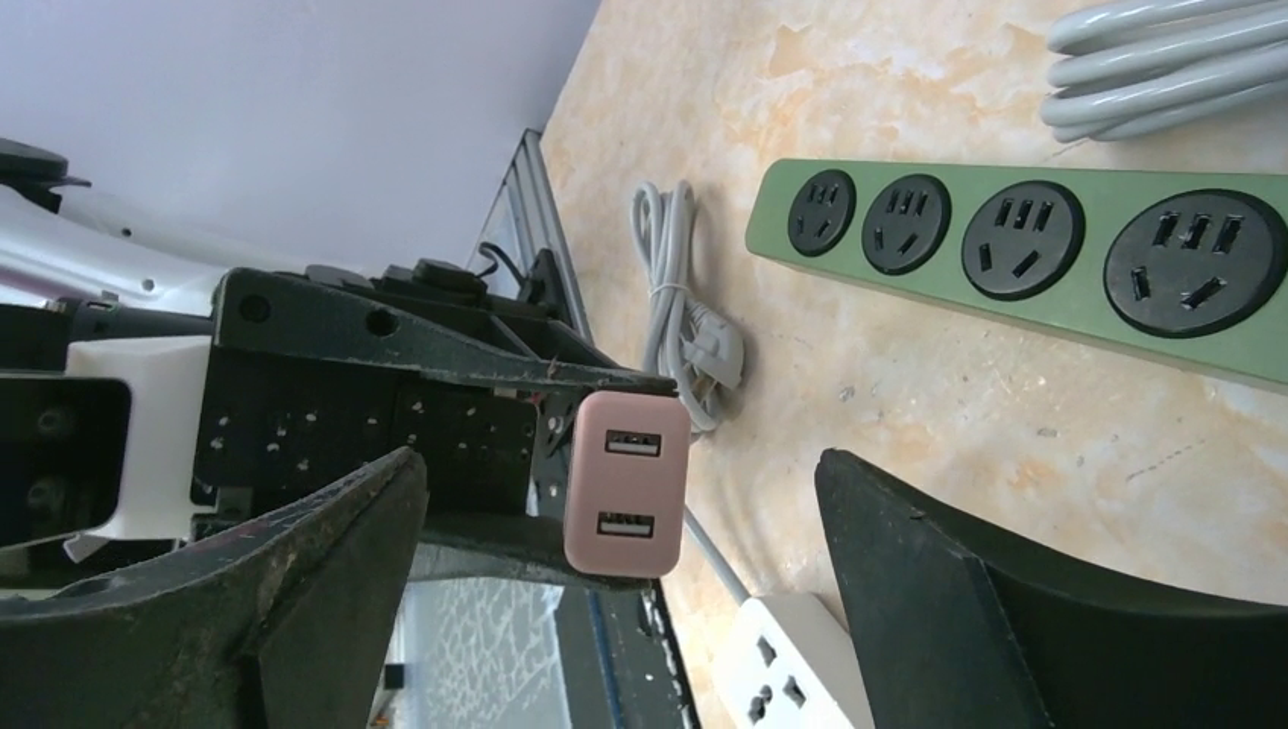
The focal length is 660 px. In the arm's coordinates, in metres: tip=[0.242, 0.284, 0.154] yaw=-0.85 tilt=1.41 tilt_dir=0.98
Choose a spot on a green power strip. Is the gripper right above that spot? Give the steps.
Green power strip: pixel (1241, 353)
Going straight down, the gripper lands at: (626, 459)
Offset right in the image ≈ 0.086 m
Offset up in the image ≈ 0.021 m
Image right, in the arm's axes = (cos(yaw), sin(yaw)) = (cos(-0.85), sin(-0.85)) = (0.660, -0.751)
Image up, in the arm's axes = (-sin(yaw), cos(yaw)) = (0.751, 0.660)
Move = offset right × image right + offset up × image up = 0.086 × (0.660, -0.751) + 0.021 × (0.751, 0.660) = (0.073, -0.051) m
Goal = tip + move = (0.242, 0.284) + (0.073, -0.051) = (0.315, 0.233) m
Distance to move = √(0.073² + (-0.051)²) = 0.089 m
Lined up (within 0.02 m)? 0.089 ≥ 0.02, so no
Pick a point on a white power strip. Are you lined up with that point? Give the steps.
White power strip: pixel (789, 679)
Going straight down, the gripper lands at: (626, 459)
Offset right in the image ≈ -0.070 m, ignoring height (the point only appears right of the landing spot because of the viewpoint)
Offset up in the image ≈ -0.051 m
Image right, in the arm's axes = (cos(yaw), sin(yaw)) = (cos(-0.85), sin(-0.85)) = (0.660, -0.751)
Image up, in the arm's axes = (-sin(yaw), cos(yaw)) = (0.751, 0.660)
Move = offset right × image right + offset up × image up = -0.070 × (0.660, -0.751) + (-0.051) × (0.751, 0.660) = (-0.085, 0.019) m
Goal = tip + move = (0.242, 0.284) + (-0.085, 0.019) = (0.157, 0.303) m
Distance to move = √((-0.085)² + 0.019²) = 0.087 m
Lined up (within 0.02 m)? 0.087 ≥ 0.02, so no
